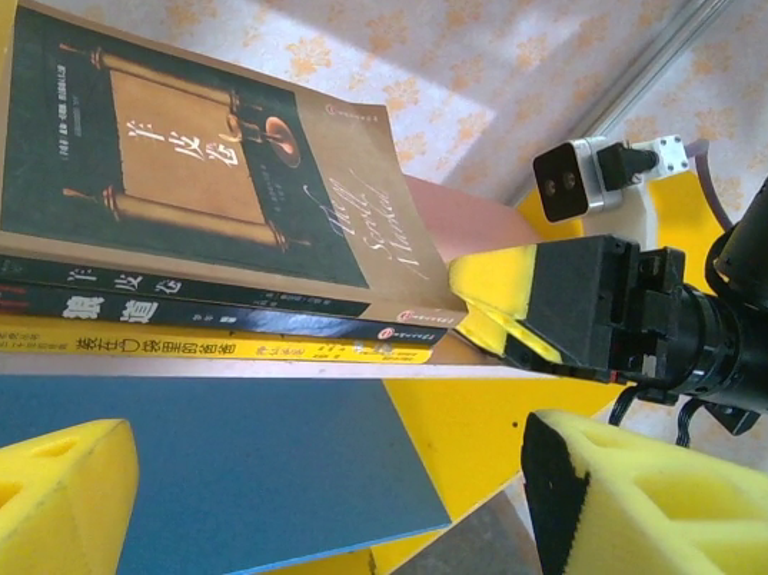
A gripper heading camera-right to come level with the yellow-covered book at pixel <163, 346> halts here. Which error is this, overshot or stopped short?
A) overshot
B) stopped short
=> A) overshot
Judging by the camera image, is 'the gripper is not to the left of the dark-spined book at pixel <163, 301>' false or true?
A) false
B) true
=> B) true
